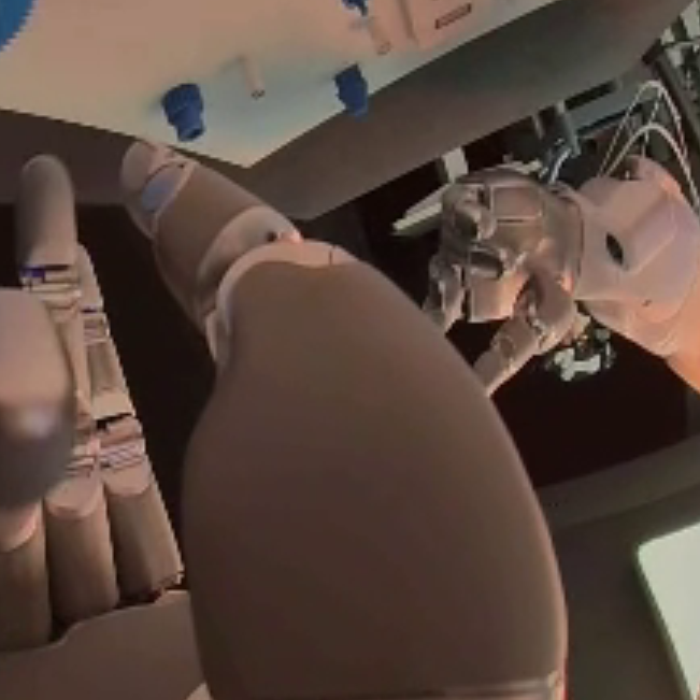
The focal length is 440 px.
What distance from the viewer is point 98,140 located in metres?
0.214

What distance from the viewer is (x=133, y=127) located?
0.213m

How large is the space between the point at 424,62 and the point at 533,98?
332 millimetres

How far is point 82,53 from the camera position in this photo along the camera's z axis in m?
0.136

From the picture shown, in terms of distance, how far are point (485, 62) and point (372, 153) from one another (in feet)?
0.631

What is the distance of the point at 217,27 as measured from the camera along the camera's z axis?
0.171 m

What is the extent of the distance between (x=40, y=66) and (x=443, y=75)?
32.7 cm

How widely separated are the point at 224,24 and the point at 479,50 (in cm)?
24.4

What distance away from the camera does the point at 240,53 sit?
20.0 cm

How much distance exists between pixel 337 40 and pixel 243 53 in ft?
0.195

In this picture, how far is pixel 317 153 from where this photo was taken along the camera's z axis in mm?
437

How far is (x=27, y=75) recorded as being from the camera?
0.127 m

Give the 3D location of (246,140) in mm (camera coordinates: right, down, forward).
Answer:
(-74, -131, 318)

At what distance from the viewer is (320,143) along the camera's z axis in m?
0.410

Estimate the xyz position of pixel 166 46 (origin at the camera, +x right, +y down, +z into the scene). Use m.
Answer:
(-0.074, -0.110, 0.164)

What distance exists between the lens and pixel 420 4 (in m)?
0.216

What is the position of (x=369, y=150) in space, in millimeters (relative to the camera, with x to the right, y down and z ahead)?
(30, -187, 508)
